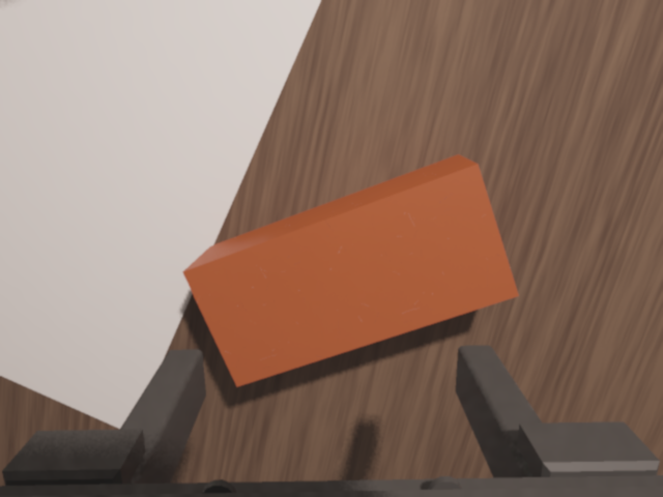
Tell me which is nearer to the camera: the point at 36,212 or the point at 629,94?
the point at 629,94

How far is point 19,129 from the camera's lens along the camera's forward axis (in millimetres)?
210

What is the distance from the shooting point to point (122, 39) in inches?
7.82

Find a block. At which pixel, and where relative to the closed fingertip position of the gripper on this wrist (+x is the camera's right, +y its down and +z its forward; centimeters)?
[353,271], offset (0.8, -2.4, 4.6)

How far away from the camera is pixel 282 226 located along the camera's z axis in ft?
0.650

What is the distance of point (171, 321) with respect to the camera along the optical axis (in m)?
0.230

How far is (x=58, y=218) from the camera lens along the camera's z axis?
0.220m

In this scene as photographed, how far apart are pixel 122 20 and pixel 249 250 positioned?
0.340 ft

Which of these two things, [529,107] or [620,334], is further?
[620,334]

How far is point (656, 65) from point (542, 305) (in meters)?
0.102

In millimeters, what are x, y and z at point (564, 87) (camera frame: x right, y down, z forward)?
(89, -61, 194)

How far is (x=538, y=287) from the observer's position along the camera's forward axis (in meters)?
0.216

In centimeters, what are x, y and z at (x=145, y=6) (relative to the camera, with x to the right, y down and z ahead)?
(-7.1, -9.2, 19.5)

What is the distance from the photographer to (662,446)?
233 mm

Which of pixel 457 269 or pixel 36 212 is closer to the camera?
pixel 457 269

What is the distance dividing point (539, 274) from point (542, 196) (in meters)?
0.034

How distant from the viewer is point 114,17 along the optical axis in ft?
0.644

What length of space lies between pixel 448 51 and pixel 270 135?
7.6cm
